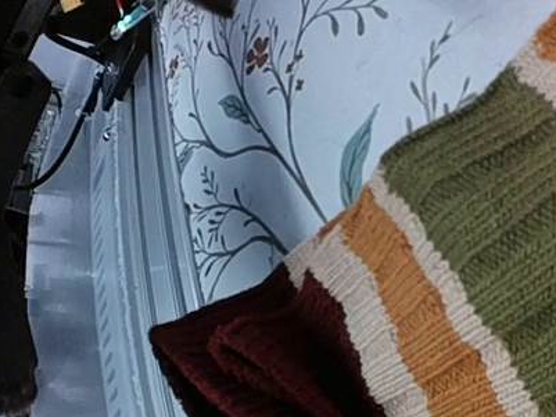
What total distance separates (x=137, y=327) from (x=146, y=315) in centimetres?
1.1

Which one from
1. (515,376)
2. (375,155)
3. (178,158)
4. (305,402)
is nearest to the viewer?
(515,376)

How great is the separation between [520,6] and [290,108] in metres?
0.08

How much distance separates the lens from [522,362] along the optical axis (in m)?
0.06

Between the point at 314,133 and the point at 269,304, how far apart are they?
0.163ft

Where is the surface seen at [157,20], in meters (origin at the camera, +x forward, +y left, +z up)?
(0.299, 0.084, 0.128)

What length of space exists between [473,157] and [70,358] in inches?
13.80

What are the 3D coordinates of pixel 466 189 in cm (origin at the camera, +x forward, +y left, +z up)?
(7.2, -3.0, 0.3)

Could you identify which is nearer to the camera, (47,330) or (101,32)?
(101,32)

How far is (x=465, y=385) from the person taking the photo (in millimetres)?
67

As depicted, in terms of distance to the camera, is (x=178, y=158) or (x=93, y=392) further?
(x=93, y=392)

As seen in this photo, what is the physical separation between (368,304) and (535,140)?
4.4 cm

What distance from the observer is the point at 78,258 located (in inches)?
13.66

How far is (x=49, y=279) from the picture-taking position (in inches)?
17.98

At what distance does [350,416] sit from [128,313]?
166 mm

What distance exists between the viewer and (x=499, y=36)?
0.09 m

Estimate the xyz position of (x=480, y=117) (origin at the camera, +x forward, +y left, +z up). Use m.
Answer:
(0.075, -0.034, 0.016)

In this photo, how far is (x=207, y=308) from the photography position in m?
0.11

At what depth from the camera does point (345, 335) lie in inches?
3.64

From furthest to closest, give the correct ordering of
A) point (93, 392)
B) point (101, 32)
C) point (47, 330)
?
point (47, 330), point (101, 32), point (93, 392)

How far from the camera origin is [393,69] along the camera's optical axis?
11.1cm

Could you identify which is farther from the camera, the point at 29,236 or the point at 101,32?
the point at 29,236

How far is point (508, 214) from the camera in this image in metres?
0.07
